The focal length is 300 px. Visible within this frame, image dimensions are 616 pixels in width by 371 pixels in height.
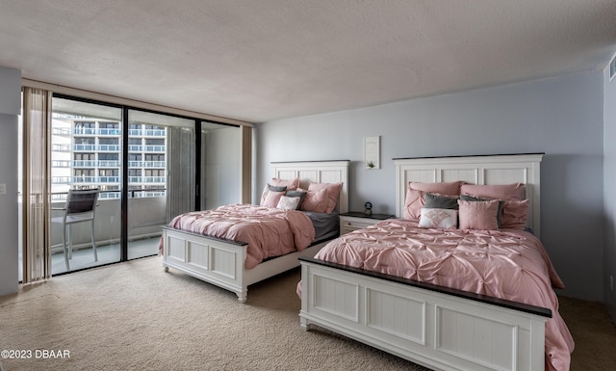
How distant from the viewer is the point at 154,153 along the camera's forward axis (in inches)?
185

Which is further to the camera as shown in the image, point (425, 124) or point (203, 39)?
point (425, 124)

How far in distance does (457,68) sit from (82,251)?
5189 mm

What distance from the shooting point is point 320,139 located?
16.8 ft

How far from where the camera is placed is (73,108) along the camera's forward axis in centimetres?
390

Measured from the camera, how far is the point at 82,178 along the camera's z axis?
13.0 ft

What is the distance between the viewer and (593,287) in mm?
3037

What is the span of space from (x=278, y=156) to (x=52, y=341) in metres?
4.09

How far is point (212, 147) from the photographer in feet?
18.3

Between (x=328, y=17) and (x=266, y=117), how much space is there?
3495mm

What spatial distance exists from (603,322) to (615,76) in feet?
6.93

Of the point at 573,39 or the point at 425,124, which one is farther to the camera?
the point at 425,124

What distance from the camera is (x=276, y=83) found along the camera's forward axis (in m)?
3.46

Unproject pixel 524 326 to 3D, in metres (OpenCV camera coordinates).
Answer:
(1.16, 0.75, 1.60)

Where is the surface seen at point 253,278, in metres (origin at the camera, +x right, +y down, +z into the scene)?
(-0.58, 0.98, 3.17)

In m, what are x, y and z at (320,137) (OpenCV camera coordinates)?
(0.21, -0.83, 5.13)

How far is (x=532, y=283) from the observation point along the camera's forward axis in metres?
1.68

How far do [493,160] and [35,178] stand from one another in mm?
5233

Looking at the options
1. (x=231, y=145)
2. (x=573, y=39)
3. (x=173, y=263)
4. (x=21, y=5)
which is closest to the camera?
(x=21, y=5)

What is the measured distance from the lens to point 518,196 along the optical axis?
3139 mm

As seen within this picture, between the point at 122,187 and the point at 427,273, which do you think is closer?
the point at 427,273

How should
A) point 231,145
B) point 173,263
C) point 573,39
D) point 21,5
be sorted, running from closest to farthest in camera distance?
point 21,5, point 573,39, point 173,263, point 231,145

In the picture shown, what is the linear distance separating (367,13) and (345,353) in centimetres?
237
